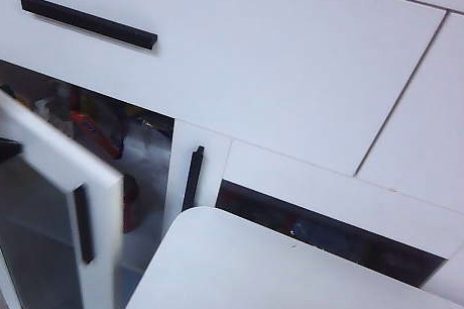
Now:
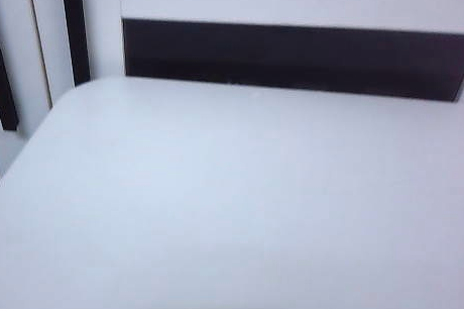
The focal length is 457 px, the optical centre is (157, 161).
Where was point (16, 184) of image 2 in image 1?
[147, 288]
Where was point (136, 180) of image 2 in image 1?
[210, 301]
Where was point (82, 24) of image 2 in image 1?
[197, 177]
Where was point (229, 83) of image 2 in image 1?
[281, 227]
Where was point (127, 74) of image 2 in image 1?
[215, 206]
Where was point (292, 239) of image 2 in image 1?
out of view
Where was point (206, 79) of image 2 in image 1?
[267, 221]
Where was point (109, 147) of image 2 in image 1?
[199, 271]
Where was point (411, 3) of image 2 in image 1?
[402, 231]
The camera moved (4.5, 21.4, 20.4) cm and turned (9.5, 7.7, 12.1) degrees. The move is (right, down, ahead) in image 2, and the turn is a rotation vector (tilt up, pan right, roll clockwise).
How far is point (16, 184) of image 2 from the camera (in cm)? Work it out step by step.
In image 1: (147, 288)
Lens distortion: small
Corrected for the turn = (147, 288) rotated by (-9.5, -7.7, -12.1) degrees = (120, 381)
Disparity in y = 381 - 184 = 197 px
Pixels from centre = 381 - 161 = 220 px
Depth = (focal length * move down - pixels from centre * move ahead) / disparity = (457 * 21.4 - 220 * 20.4) / 197 = (9779.8 - 4488) / 197 = 5291.8 / 197 = 26.9 cm
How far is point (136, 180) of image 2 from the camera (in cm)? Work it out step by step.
In image 1: (210, 301)
Lens distortion: small
Corrected for the turn = (210, 301) rotated by (-9.5, -7.7, -12.1) degrees = (188, 378)
Disparity in y = 378 - 180 = 198 px
Pixels from centre = 378 - 161 = 217 px
Depth = (focal length * move down - pixels from centre * move ahead) / disparity = (457 * 21.4 - 217 * 20.4) / 198 = (9779.8 - 4426.8) / 198 = 5353 / 198 = 27.0 cm
